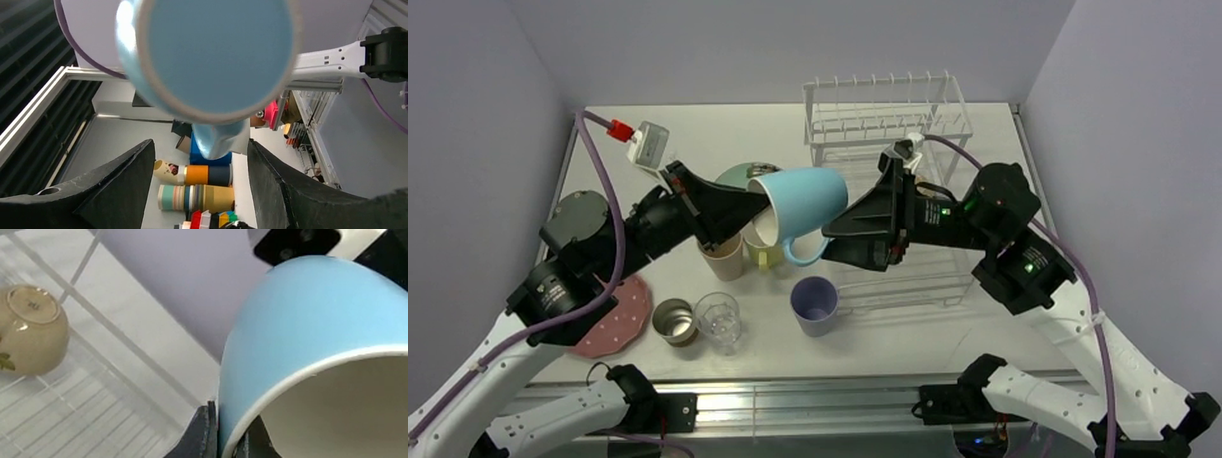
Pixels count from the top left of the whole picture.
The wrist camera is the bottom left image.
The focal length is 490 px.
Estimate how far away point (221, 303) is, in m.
0.890
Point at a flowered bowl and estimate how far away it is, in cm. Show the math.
Position in the image: (16, 328)
Edges: (0, 368), (41, 287)
Size in pixels = sqrt((41 - 0)^2 + (368 - 287)^2) = 91 px
True size ≈ 10.7 cm
Distance from the camera = focal length * true size / size in pixels = 490 * 10.7 / 91 = 57.6 cm
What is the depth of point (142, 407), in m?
0.714
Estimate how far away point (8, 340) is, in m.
0.538
